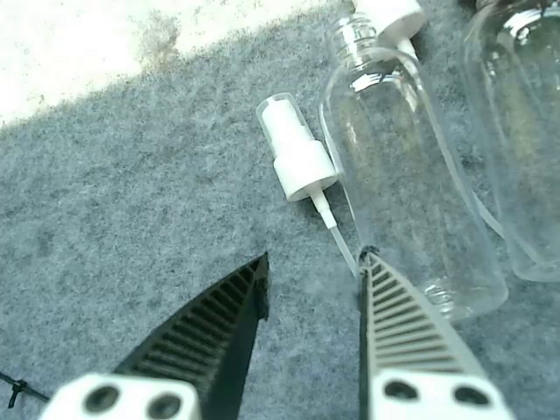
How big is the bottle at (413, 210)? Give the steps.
Physical size ≈ 12.3 cm
Edges: (343, 17), (453, 319)
Apparent size = √((453 − 343)² + (319 − 17)²) = 321 px
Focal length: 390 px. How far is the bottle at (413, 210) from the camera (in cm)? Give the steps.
Distance from the camera = focal length × physical size / apparent size = 390 × 12.3 / 321 = 14.9 cm
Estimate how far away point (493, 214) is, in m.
0.154
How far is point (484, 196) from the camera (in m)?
0.155
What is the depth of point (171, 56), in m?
0.189
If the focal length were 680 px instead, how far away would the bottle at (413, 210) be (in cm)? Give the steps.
Distance from the camera = focal length × physical size / apparent size = 680 × 12.3 / 321 = 26.1 cm
